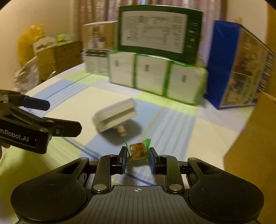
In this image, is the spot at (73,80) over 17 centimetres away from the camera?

yes

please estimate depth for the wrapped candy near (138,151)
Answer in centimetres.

14.1

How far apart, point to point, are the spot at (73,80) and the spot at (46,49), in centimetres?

80.9

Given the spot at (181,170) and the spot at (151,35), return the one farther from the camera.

spot at (151,35)

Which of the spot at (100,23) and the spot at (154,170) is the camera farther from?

spot at (100,23)

